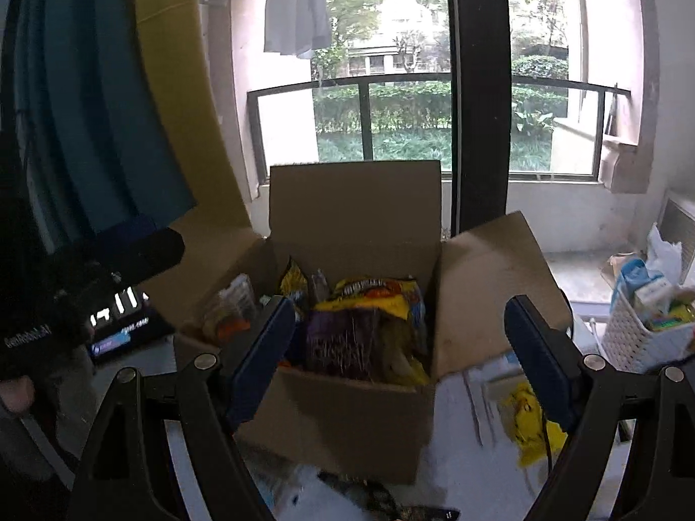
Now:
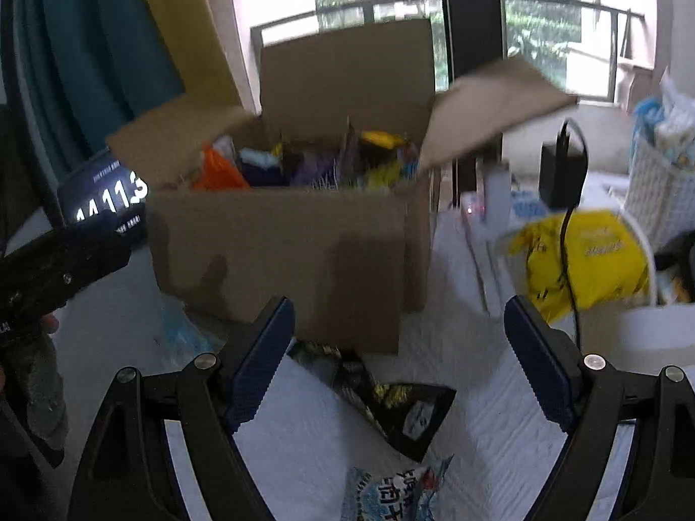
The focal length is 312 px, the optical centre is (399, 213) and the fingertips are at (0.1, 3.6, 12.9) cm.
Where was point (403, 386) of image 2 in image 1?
[421, 508]
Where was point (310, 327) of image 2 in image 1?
[343, 466]
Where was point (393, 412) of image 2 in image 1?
out of view
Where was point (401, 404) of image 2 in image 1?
out of view
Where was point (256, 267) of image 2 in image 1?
[294, 424]
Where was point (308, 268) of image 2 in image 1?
[343, 431]
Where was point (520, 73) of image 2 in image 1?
[523, 249]
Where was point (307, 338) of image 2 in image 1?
[339, 471]
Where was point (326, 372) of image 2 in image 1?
[358, 498]
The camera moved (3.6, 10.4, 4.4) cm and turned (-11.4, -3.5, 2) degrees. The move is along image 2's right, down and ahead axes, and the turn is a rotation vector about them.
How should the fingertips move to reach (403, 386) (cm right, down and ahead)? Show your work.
Match in image 1: (421, 508)
Lens distortion: too large to triangulate
Depth by eye ≈ 17.2 cm
Right of the camera ≈ 0.3 cm
Down from the camera ≈ 10.7 cm
Offset = (right, down, depth) − fingertips = (0.3, 10.7, 17.2) − (0.1, 3.6, 12.9) = (0.2, 7.1, 4.3) cm
Would the fingertips close on that exact spot? no
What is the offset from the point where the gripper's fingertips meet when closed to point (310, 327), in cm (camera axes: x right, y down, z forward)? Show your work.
Match in image 1: (343, 466)
Lens distortion: too large to triangulate
Depth by eye ≈ 21.5 cm
Right of the camera ≈ -6.6 cm
Down from the camera ≈ 8.5 cm
Offset = (right, down, depth) − fingertips = (-6.6, 8.5, 21.5) − (0.1, 3.6, 12.9) = (-6.7, 4.9, 8.6) cm
Would the fingertips close on that exact spot? no
